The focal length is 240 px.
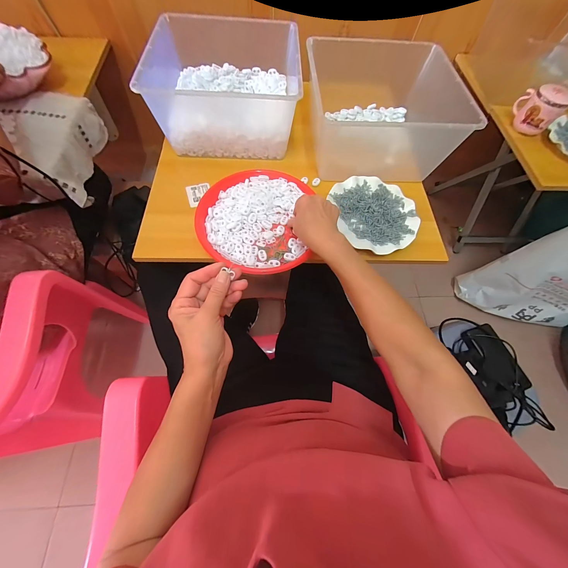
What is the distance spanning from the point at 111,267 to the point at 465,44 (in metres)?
1.235

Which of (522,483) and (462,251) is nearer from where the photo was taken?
(522,483)

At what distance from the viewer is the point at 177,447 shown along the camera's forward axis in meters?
0.269

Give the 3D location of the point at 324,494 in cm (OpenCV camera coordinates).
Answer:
(3.7, 19.0, 22.0)

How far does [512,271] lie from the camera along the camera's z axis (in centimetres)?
76.8

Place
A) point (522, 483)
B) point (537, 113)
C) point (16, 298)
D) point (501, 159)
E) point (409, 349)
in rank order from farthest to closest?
1. point (501, 159)
2. point (537, 113)
3. point (16, 298)
4. point (409, 349)
5. point (522, 483)

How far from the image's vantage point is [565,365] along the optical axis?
0.803m

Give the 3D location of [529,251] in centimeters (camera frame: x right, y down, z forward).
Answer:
(72.5, -9.6, 71.8)

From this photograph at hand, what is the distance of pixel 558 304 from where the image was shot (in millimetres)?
776

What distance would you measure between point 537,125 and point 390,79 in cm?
36.8

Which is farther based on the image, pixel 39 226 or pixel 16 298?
pixel 39 226

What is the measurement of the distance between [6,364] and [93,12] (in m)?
0.892

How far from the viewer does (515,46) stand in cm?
70.5

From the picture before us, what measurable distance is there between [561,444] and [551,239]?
753 mm

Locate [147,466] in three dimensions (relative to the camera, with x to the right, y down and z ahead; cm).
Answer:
(-15.1, 20.2, 26.9)

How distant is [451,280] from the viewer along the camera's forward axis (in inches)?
38.81

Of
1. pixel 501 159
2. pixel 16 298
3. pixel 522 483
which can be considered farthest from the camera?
pixel 501 159

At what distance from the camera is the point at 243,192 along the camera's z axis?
0.478 metres

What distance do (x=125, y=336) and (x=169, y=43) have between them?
33.04 inches

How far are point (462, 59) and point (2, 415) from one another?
1328mm

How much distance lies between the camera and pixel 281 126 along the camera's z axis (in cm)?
52.6

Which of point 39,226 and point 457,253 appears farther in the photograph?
point 457,253

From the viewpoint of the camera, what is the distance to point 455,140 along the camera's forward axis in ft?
1.492
